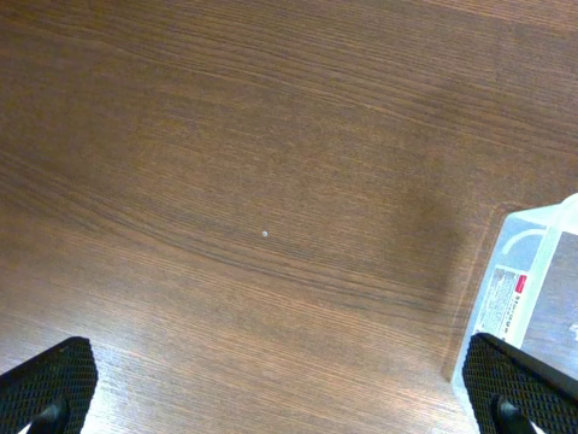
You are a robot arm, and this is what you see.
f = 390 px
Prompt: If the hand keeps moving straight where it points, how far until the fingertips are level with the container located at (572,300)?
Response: approximately 19.1 cm

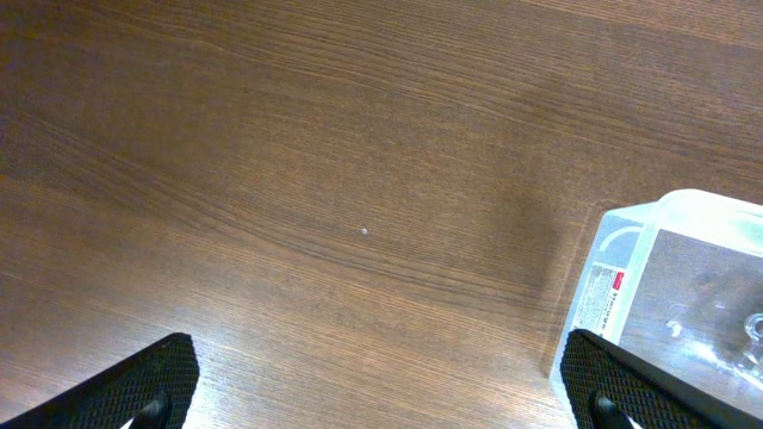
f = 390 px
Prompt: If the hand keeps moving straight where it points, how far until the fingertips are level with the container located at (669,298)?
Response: approximately 19.0 cm

